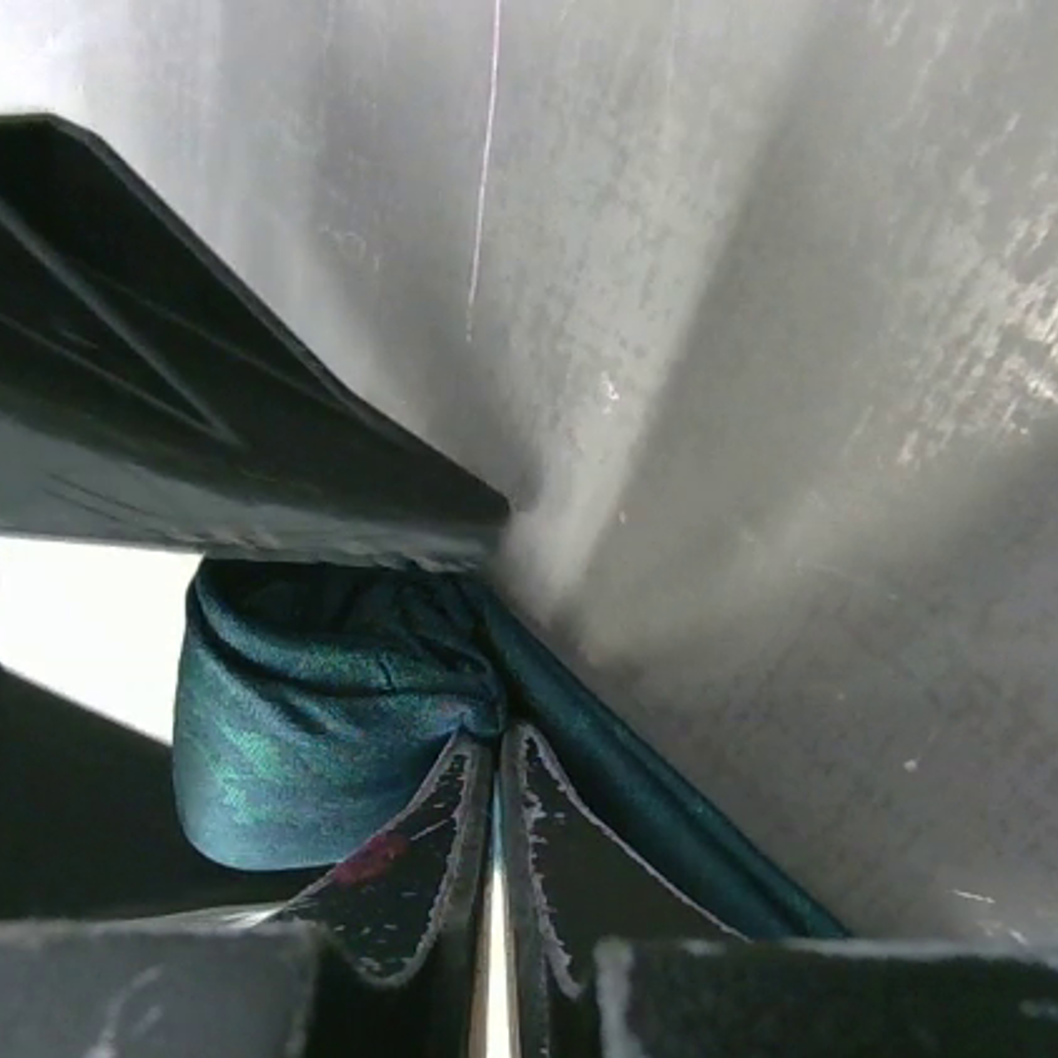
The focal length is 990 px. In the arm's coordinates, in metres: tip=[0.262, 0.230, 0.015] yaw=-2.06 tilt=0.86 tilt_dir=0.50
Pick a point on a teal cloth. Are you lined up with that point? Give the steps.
Teal cloth: at (329, 678)
Where the gripper would land if lowered straight down: (525, 730)
Gap right in the image ≈ -0.011 m
Gap up in the image ≈ 0.016 m
Image right, in the arm's axes = (cos(yaw), sin(yaw)) = (cos(-2.06), sin(-2.06)) = (-0.470, -0.883)
Image up, in the arm's axes = (-sin(yaw), cos(yaw)) = (0.883, -0.470)
Move = gap right * image right + gap up * image up = -0.011 * (-0.470, -0.883) + 0.016 * (0.883, -0.470) = (0.019, 0.002) m
New position = tip + move = (0.262, 0.230) + (0.019, 0.002) = (0.281, 0.232) m
Length of the move = sqrt(0.019^2 + 0.002^2) = 0.019 m
Lined up (within 0.02 m)? 0.019 < 0.02, so yes
